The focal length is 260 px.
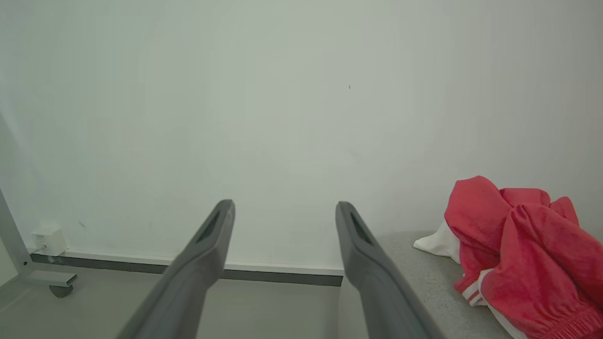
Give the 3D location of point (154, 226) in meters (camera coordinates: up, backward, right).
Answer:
(-0.189, -0.813, -0.492)

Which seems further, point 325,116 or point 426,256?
point 325,116

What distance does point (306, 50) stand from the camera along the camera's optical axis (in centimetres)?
63.2

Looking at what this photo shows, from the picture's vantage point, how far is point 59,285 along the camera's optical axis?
71.2 cm

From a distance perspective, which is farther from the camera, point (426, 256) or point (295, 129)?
point (295, 129)

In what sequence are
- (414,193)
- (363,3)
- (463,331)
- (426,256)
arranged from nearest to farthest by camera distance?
1. (463,331)
2. (426,256)
3. (363,3)
4. (414,193)

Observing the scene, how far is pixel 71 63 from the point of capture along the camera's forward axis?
2.232ft

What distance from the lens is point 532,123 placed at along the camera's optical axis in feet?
2.06

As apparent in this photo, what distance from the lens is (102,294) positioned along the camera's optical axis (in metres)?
0.77

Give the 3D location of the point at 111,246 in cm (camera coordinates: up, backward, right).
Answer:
(-27.4, -85.0, -68.0)

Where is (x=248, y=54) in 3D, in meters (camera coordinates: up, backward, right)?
(0.281, -0.645, -0.133)

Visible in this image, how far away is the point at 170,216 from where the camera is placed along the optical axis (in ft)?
2.61

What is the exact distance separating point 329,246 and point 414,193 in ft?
0.95

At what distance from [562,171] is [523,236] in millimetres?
577

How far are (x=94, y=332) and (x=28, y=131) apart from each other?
0.66 metres

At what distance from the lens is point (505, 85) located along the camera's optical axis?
2.005 feet

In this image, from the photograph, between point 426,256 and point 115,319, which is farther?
point 115,319

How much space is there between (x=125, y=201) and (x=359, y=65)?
31.68 inches

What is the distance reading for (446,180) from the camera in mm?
694

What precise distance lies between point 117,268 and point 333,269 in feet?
2.58

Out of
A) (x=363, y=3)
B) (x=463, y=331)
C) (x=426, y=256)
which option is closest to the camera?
(x=463, y=331)

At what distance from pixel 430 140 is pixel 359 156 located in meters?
0.18

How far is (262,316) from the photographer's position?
2.312ft
